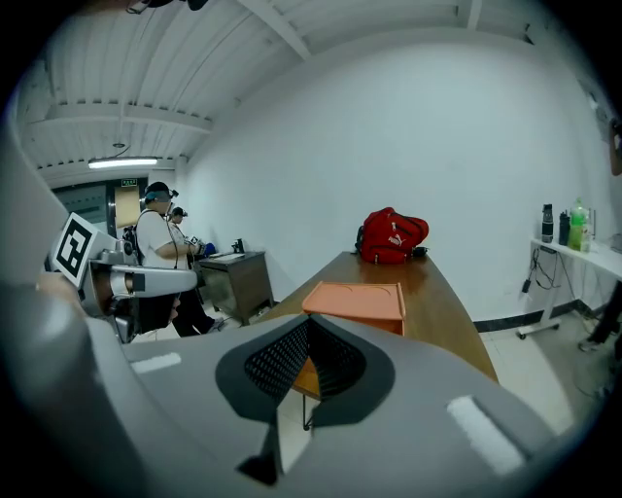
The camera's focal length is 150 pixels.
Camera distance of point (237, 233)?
1.741 m.

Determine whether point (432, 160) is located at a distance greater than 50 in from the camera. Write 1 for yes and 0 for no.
0

